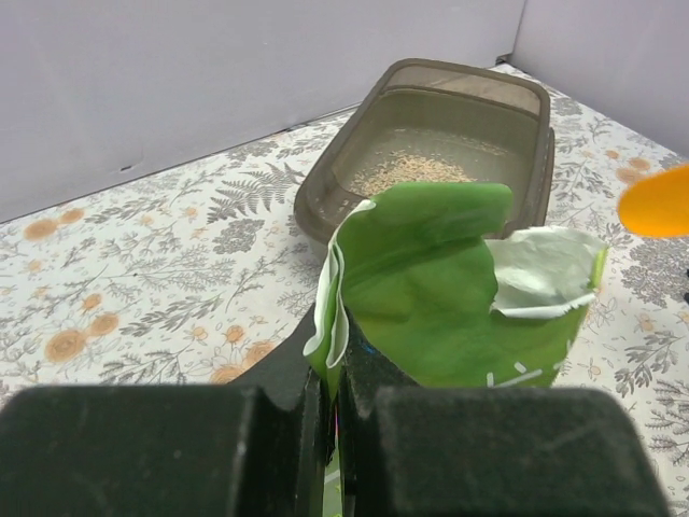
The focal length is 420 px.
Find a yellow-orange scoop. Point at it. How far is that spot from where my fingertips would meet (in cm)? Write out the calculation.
Where the fingertips would meet: pixel (332, 313), depth ≈ 14.9 cm
Yellow-orange scoop: pixel (654, 205), depth ≈ 36.9 cm
Forward = object depth - fingertip depth = 36.9 - 14.9 = 22.0 cm
Right of the fingertips ≈ 28.3 cm
Down from the fingertips ≈ -6.9 cm
Straight-line distance = √(forward² + right² + down²) = √(22.0² + 28.3² + (-6.9)²) = 36.5 cm
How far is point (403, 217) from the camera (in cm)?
14.7
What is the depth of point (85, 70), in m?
0.521
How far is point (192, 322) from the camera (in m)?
0.450
